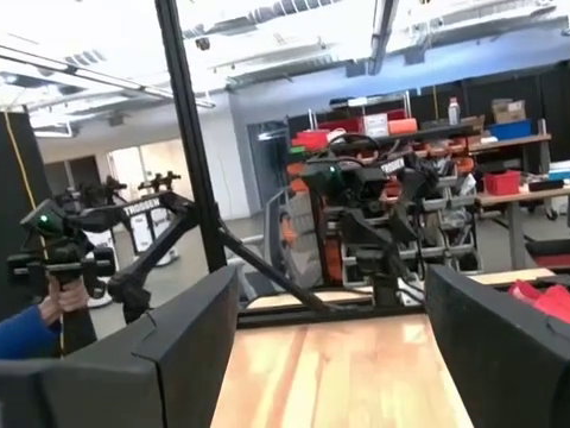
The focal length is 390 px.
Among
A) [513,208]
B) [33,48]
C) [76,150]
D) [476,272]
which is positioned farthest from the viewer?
[76,150]

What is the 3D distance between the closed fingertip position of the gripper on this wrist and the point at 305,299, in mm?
749

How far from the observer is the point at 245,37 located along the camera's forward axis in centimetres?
458.7

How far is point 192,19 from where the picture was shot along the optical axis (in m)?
4.042

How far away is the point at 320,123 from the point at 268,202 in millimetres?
1953

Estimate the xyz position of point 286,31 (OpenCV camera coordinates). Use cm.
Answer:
(2.2, -213.0, 448.9)

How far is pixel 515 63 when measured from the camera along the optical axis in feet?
15.083

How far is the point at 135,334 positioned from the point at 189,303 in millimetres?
14

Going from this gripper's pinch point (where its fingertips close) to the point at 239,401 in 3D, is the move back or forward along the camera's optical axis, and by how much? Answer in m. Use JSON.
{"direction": "forward", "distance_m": 0.508}

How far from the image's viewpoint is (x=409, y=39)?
190.88 inches

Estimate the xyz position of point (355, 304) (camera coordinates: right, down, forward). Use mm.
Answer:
(160, 206, 867)

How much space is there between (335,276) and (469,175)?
3.872ft

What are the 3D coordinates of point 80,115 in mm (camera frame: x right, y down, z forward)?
(-2861, -1368, 5401)

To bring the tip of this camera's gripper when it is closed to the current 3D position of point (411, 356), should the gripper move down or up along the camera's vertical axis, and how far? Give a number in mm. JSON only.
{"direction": "down", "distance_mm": 224}

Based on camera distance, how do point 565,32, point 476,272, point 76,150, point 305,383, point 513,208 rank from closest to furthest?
point 305,383
point 476,272
point 513,208
point 565,32
point 76,150

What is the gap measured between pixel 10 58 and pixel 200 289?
16.542 ft

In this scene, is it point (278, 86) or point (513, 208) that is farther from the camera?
point (278, 86)

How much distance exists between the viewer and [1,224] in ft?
7.064

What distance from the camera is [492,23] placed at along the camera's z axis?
15.247 feet

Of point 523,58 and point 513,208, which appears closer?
point 513,208

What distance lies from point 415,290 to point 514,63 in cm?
497.0

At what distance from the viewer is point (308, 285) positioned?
2.925 metres

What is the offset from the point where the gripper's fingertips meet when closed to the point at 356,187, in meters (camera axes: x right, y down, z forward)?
(0.114, -0.066, 0.569)

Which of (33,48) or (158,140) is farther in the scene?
(158,140)

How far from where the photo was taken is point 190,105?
81.2 centimetres

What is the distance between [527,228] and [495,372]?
4233 millimetres

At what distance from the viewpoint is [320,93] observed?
17.375ft
